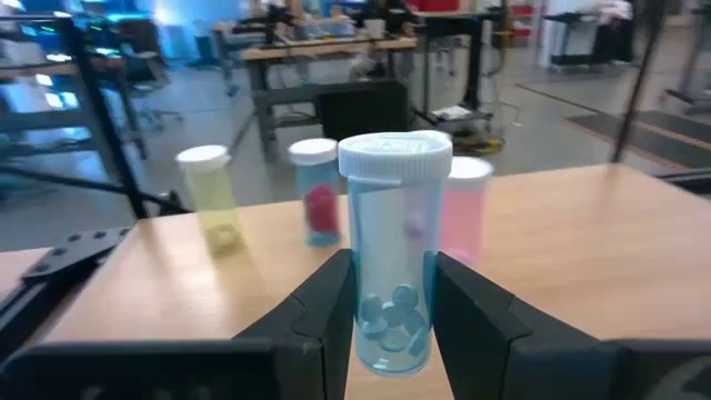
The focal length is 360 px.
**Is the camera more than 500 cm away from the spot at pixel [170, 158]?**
No.

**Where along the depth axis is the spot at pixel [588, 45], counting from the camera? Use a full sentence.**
The spot at pixel [588, 45] lies at roughly 461.3 cm from the camera.

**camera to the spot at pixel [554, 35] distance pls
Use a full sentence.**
From the lens, the spot at pixel [554, 35] is about 474.7 cm away.

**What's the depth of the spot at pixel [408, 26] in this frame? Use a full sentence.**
The z-distance from the camera to the spot at pixel [408, 26] is 273.6 cm.

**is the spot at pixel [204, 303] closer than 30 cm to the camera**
Yes.

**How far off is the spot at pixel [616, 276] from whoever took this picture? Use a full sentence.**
The spot at pixel [616, 276] has a depth from the camera of 17.9 cm.

